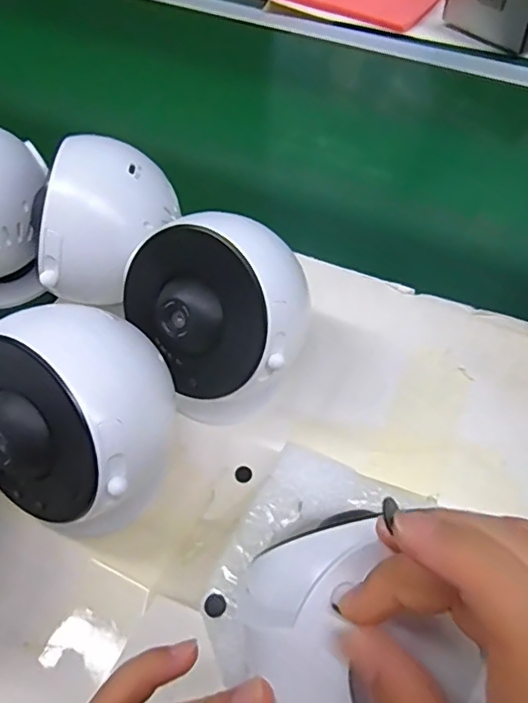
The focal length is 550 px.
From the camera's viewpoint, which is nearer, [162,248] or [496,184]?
[162,248]

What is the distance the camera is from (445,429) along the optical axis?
355mm

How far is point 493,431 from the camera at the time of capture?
1.164 feet

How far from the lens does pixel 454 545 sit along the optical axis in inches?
5.08

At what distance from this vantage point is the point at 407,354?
1.265 feet

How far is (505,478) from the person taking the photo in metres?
0.334

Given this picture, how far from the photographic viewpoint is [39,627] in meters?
0.301

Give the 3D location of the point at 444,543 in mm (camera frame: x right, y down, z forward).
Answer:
(43, 45, 130)

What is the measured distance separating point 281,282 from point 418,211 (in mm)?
1091

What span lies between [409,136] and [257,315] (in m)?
1.088

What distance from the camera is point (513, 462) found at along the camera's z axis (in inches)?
13.44

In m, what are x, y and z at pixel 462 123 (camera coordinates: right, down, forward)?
(0.431, -0.494, 1.153)

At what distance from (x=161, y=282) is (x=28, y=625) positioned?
0.632ft

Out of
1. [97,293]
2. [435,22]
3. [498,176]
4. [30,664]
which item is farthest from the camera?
[498,176]

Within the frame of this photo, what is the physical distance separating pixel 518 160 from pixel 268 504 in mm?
1106

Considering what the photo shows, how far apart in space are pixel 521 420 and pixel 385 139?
103.6cm

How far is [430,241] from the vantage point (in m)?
1.293

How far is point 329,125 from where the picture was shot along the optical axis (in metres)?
1.262

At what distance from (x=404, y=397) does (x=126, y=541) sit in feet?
0.635

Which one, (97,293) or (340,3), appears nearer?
(97,293)

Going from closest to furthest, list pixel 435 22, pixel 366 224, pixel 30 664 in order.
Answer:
pixel 30 664
pixel 435 22
pixel 366 224

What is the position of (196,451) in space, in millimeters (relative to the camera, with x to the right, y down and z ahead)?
(-41, 62, 349)

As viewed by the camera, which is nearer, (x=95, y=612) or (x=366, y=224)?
(x=95, y=612)
